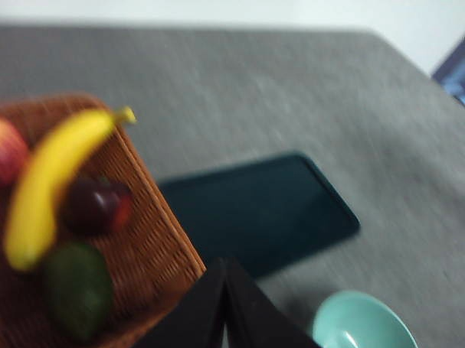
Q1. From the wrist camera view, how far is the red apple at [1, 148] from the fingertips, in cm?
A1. 30.3 cm.

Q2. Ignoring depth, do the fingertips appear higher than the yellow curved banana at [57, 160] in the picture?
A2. No.

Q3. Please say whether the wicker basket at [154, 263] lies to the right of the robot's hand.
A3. No.

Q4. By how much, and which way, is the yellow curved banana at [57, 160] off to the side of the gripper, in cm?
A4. Left 17.4 cm.

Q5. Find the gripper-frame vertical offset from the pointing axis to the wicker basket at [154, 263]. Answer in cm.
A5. Down 13.1 cm.

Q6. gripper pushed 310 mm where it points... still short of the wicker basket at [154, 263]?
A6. No.

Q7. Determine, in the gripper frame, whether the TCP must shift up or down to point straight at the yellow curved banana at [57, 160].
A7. Down.

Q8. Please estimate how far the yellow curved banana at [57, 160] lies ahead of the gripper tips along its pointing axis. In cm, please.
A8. 24.0 cm.

